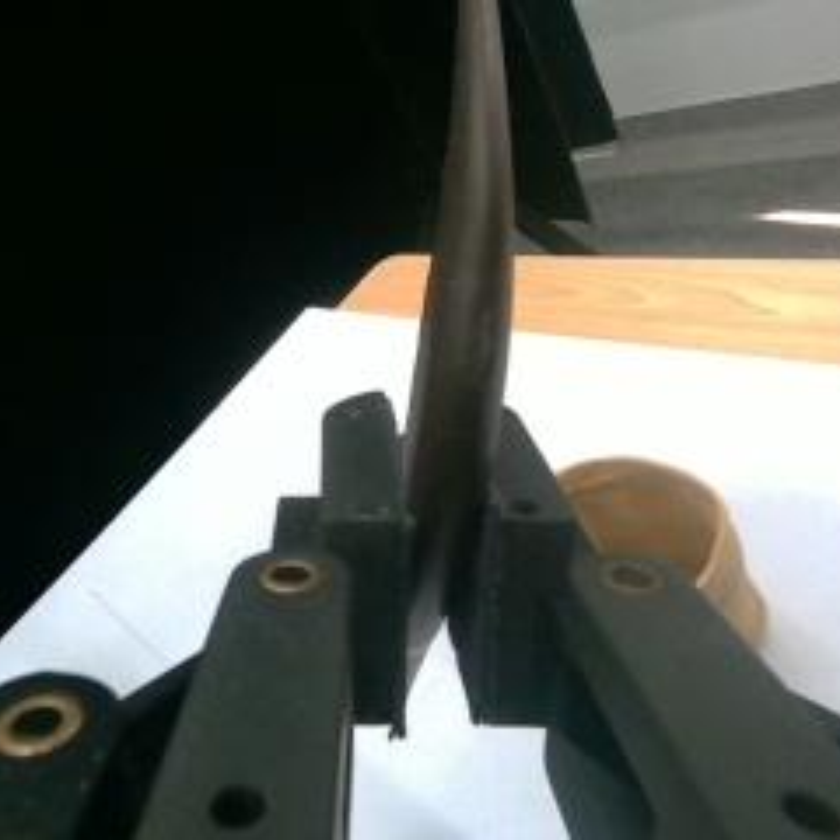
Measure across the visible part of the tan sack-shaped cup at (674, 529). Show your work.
Real size ~ 7.1 cm
Edge pixels: (571, 466), (747, 574)
Size in pixels = sqrt((747 - 571)**2 + (574 - 466)**2) = 206 px
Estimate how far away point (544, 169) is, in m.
1.424
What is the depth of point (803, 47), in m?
1.538
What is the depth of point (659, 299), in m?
0.483
